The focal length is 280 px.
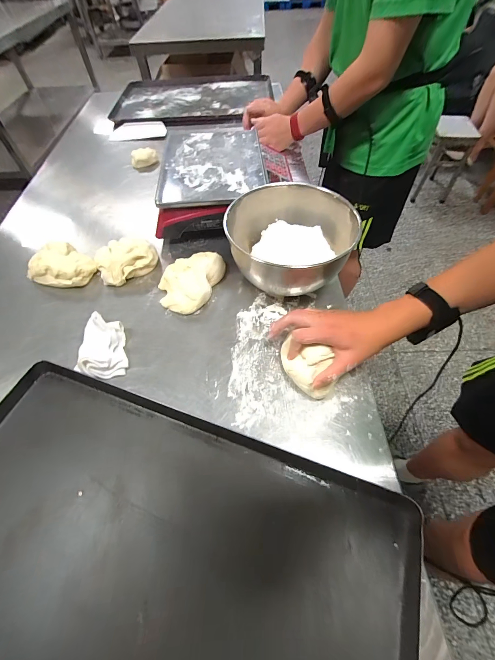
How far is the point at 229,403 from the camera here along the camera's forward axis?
43.7 cm

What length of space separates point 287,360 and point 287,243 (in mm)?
271

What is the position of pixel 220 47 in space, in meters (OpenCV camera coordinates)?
(-0.145, -1.496, 1.506)

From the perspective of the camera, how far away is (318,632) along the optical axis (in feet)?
1.045

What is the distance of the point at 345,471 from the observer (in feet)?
1.207

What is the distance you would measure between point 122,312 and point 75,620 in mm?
420

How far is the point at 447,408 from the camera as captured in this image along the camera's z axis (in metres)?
1.156

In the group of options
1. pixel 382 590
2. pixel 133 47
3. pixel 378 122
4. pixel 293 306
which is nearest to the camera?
pixel 382 590

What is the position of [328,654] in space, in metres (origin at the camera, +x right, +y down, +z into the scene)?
(0.087, 0.351, 0.307)

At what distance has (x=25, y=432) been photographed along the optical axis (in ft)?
1.379

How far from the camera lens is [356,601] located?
0.323 m

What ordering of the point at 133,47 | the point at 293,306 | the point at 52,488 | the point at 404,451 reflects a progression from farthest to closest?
the point at 133,47 > the point at 404,451 > the point at 293,306 > the point at 52,488

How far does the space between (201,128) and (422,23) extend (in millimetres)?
624

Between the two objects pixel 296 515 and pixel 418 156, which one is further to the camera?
pixel 418 156

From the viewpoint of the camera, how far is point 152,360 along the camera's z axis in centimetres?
48.5

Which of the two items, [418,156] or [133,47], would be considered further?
[133,47]

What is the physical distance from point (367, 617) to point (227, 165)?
29.98 inches

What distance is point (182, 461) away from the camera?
0.398 meters

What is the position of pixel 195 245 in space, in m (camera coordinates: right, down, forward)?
(-0.116, -0.189, 0.633)

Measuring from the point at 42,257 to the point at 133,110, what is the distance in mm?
748

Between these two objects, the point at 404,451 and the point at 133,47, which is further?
the point at 133,47

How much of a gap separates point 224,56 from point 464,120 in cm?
141.3

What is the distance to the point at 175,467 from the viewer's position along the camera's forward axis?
1.292 feet
